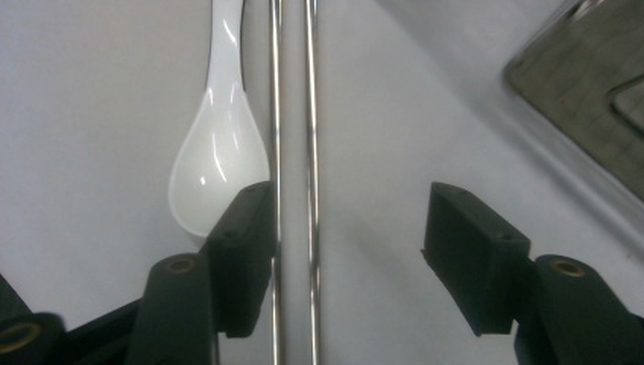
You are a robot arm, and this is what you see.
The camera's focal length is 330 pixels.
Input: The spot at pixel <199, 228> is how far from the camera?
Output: 13.3 centimetres
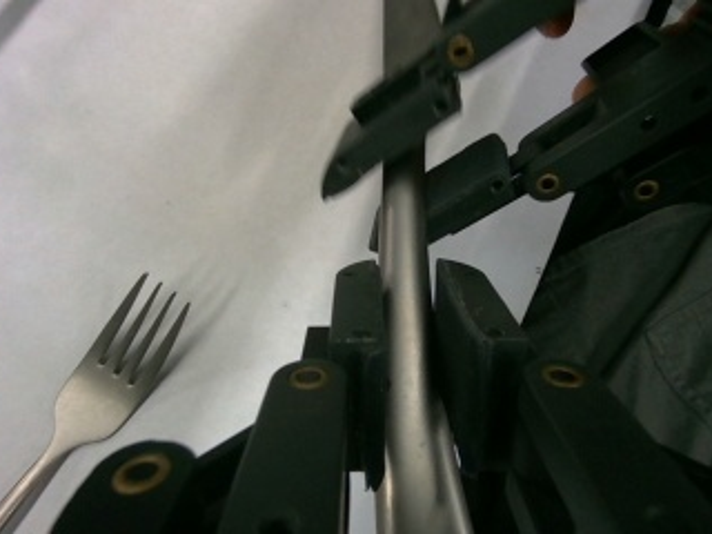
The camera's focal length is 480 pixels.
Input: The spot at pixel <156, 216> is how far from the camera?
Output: 17.6 centimetres
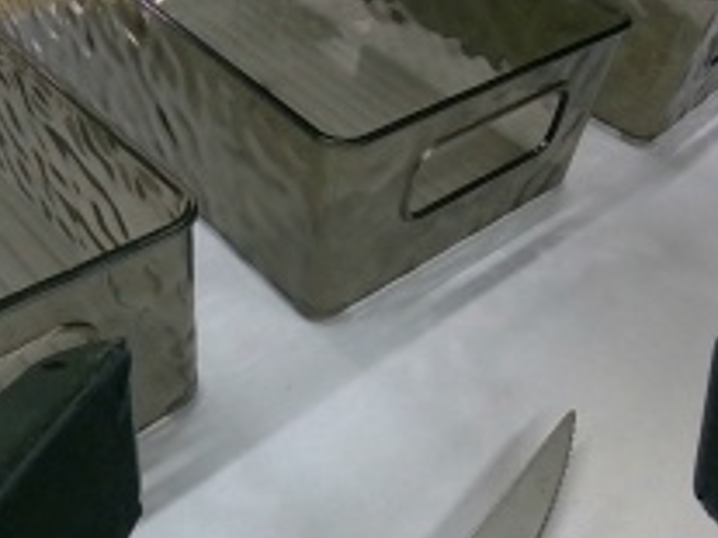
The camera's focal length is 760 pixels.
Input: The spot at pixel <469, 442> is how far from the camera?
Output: 23.7 centimetres
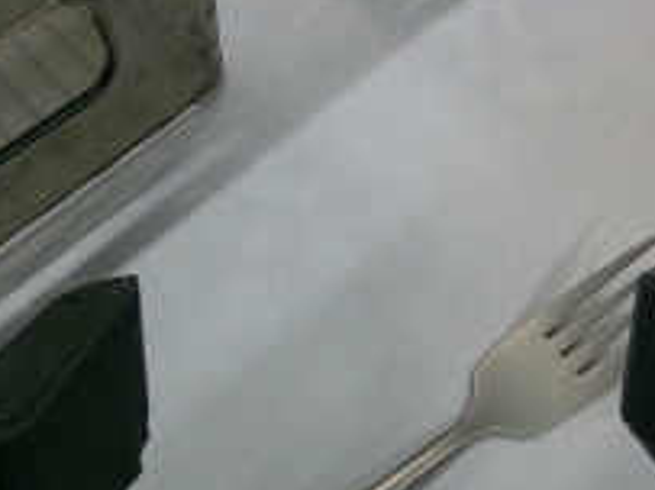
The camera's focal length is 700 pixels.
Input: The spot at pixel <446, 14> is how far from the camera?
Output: 21.7 centimetres
